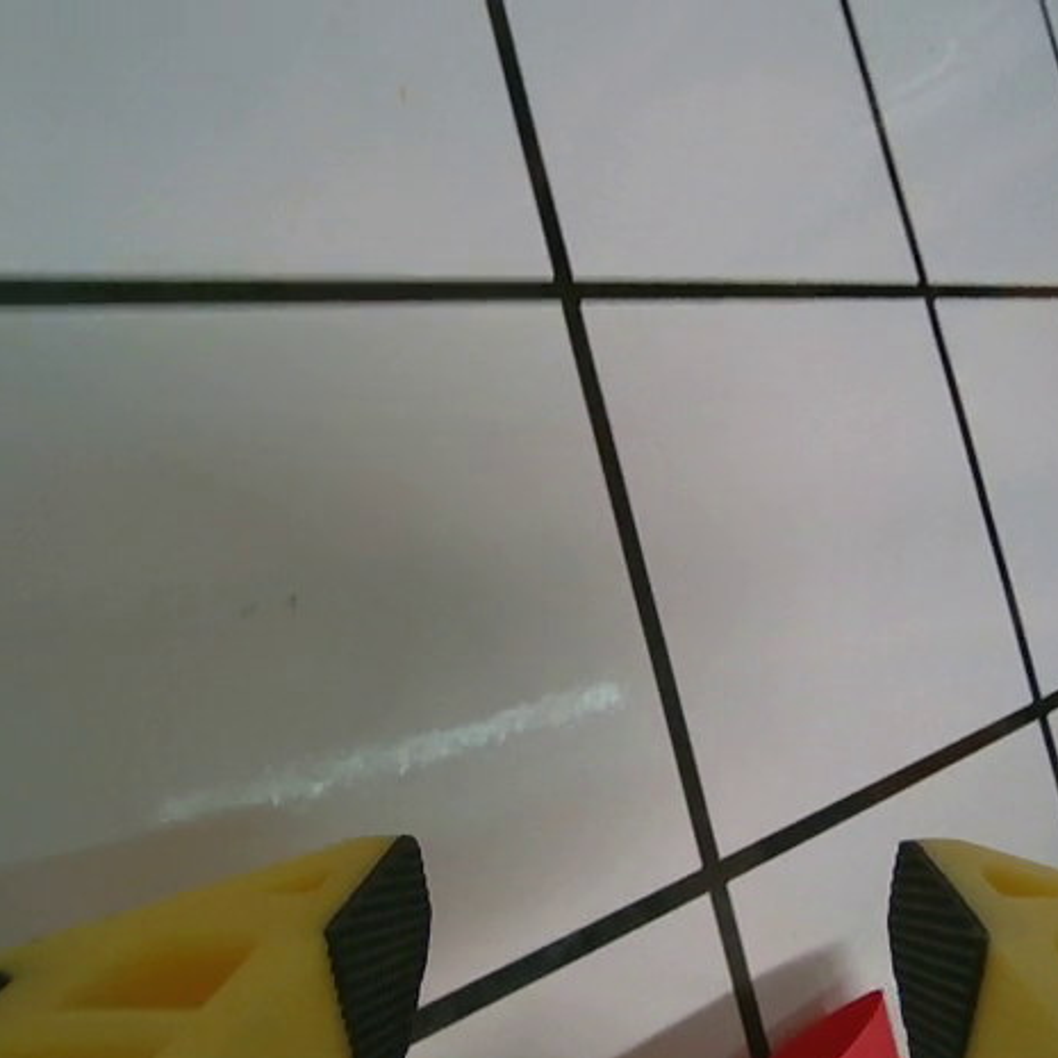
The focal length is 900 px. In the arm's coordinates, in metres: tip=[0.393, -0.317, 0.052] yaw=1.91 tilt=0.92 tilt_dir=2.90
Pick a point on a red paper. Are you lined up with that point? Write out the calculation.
Red paper: at (845, 1052)
Where the gripper would land, going straight down: (489, 858)
Offset right in the picture ≈ 0.055 m
Offset up in the picture ≈ -0.030 m
Picture right, in the arm's axes = (cos(yaw), sin(yaw)) = (cos(1.91), sin(1.91)) = (-0.333, 0.943)
Picture up, in the arm's axes = (-sin(yaw), cos(yaw)) = (-0.943, -0.333)
Move = offset right × picture right + offset up × picture up = 0.055 × (-0.333, 0.943) + (-0.030) × (-0.943, -0.333) = (0.010, 0.062) m
Target = tip + move = (0.393, -0.317) + (0.010, 0.062) = (0.403, -0.255) m
Length of the move = √(0.010² + 0.062²) = 0.063 m
Lined up (within 0.02 m)? 0.063 ≥ 0.02, so no
